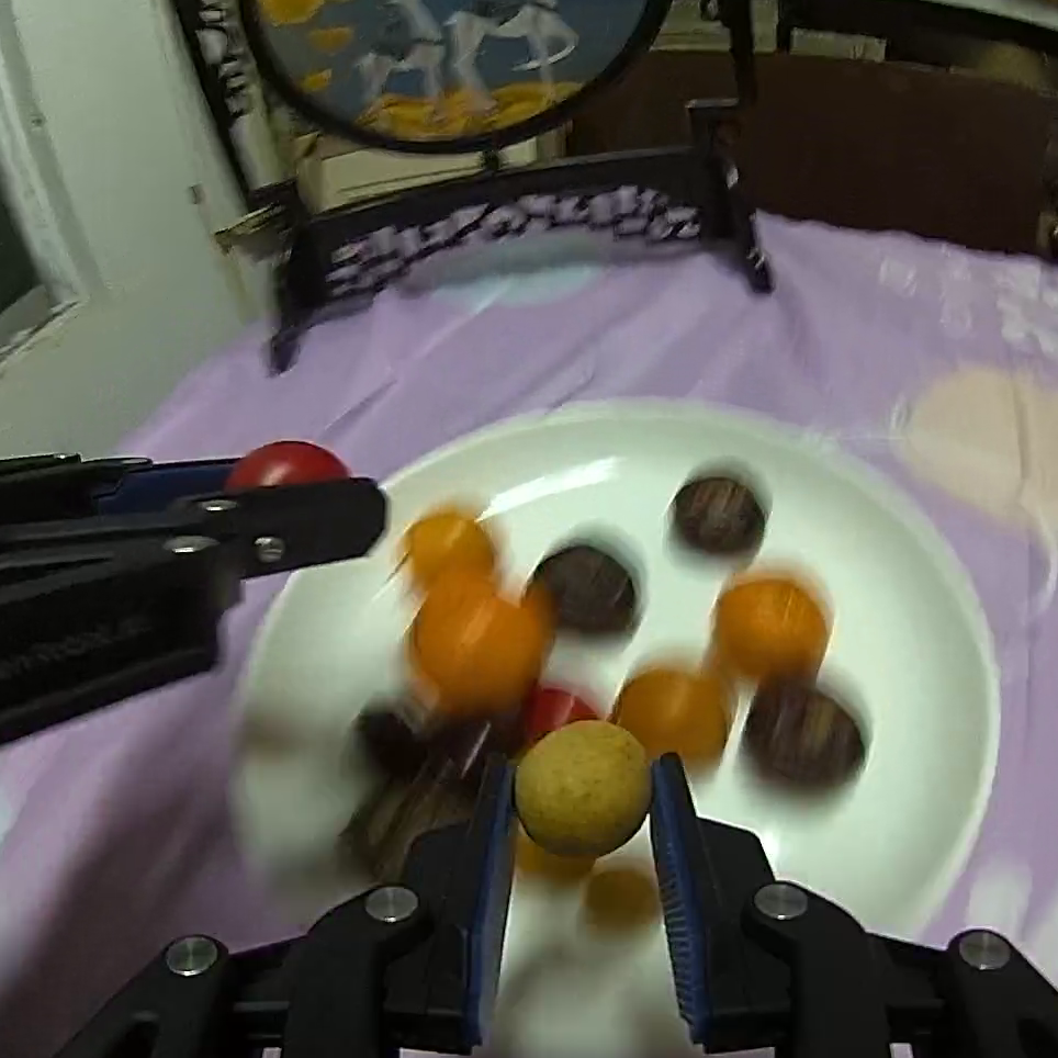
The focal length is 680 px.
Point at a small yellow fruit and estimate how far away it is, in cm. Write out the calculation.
Location: (584, 789)
Endpoints: (582, 721), (582, 857)
Span in pixels = 857 - 721 = 136 px
True span: about 2.4 cm
Distance from the camera = focal length * true span / span in pixels = 680 * 2.4 / 136 = 12.0 cm
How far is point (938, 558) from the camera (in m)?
0.221
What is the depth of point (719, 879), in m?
0.084
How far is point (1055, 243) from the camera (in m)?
0.784
